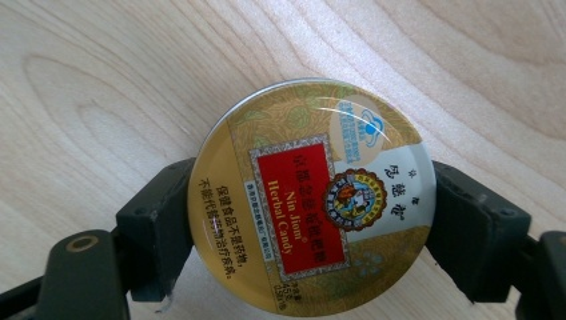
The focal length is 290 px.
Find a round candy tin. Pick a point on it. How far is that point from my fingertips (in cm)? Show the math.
Where the fingertips would meet: at (305, 176), depth: about 11.2 cm
Round candy tin: at (313, 183), depth: about 6.7 cm
Ahead = object depth - fingertip depth = 6.7 - 11.2 = -4.5 cm
Right of the fingertips: about -0.2 cm
Down from the fingertips: about -0.1 cm
Straight-line distance = sqrt(ahead^2 + right^2 + down^2) = sqrt((-4.5)^2 + (-0.2)^2 + (-0.1)^2) = 4.5 cm
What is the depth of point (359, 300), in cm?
7.5
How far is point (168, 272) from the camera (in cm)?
6.8
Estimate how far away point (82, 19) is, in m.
0.091
